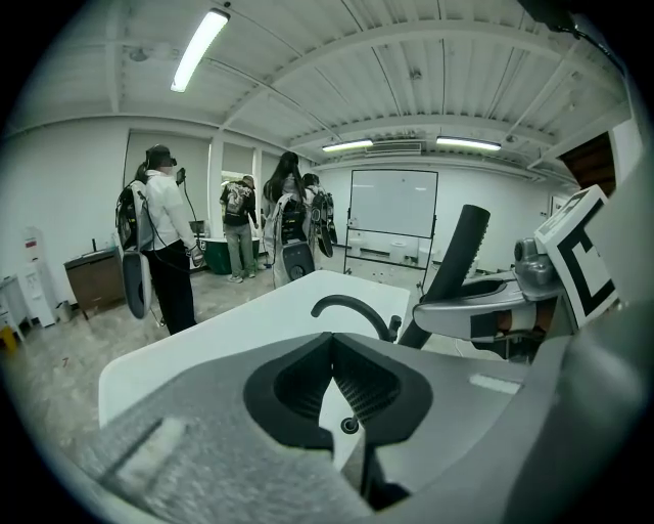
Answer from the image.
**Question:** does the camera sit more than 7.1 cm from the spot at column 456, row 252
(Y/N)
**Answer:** Y

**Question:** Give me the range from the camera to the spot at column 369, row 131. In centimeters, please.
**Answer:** 224.1

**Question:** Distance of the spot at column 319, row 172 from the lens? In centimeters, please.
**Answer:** 425.8

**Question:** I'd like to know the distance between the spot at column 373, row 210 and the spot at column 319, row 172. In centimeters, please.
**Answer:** 310.3

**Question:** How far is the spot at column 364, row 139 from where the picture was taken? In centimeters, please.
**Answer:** 245.1

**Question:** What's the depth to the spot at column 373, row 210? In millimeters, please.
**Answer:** 2007

